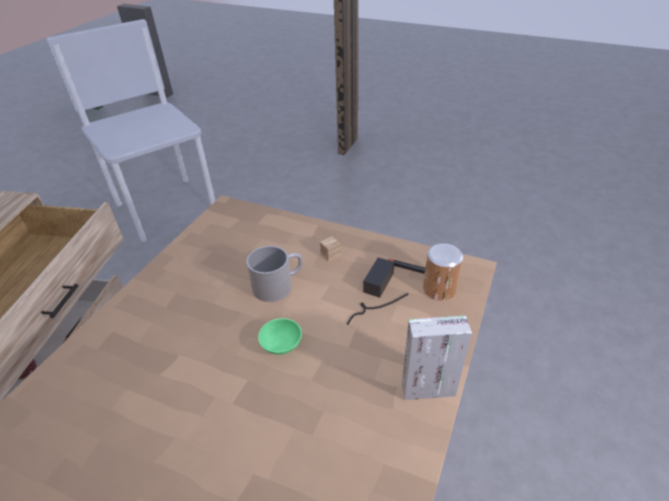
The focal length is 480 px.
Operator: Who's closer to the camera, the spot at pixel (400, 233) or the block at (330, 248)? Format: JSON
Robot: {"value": "block at (330, 248)"}
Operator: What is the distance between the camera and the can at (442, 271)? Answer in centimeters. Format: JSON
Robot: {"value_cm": 98.4}
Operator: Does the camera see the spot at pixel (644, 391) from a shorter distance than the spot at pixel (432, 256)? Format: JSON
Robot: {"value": false}
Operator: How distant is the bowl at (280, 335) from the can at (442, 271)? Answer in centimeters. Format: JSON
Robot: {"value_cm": 36.0}
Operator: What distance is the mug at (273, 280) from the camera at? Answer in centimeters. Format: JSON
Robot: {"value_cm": 101.9}
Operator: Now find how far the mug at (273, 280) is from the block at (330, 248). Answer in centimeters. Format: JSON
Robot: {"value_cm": 17.9}
